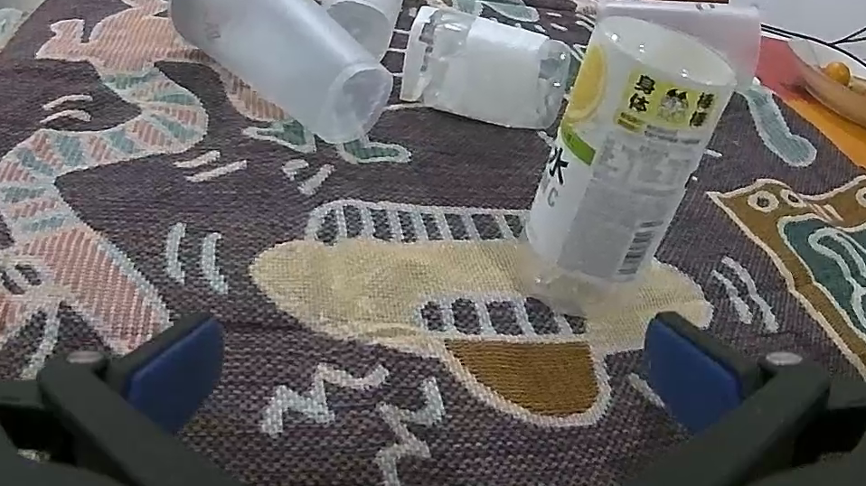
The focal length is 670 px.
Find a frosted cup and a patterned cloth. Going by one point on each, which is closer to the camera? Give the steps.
Frosted cup: at (236, 6), depth ≈ 39.0 cm
Patterned cloth: at (106, 186), depth ≈ 31.0 cm
Depths: 31.0 < 39.0
Closer: patterned cloth
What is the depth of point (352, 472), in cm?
21.0
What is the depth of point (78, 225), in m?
0.281
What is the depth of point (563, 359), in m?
0.280
